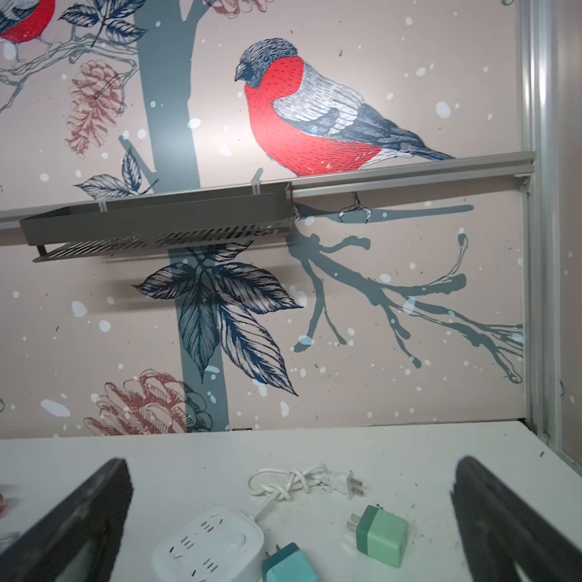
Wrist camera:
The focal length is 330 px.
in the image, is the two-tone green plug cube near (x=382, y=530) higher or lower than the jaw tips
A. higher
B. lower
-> B. lower
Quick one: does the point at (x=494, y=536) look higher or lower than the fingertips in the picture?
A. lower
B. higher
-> A. lower
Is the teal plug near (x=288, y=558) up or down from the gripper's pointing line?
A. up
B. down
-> B. down
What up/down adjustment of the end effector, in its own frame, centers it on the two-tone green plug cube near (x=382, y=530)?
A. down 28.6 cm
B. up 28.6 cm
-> A. down 28.6 cm
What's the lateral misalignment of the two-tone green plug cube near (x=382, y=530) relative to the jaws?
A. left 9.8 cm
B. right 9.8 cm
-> B. right 9.8 cm
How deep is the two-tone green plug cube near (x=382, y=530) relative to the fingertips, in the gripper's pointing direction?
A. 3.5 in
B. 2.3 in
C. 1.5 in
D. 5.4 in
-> D. 5.4 in
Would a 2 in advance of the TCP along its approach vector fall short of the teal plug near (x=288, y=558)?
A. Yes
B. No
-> A. Yes
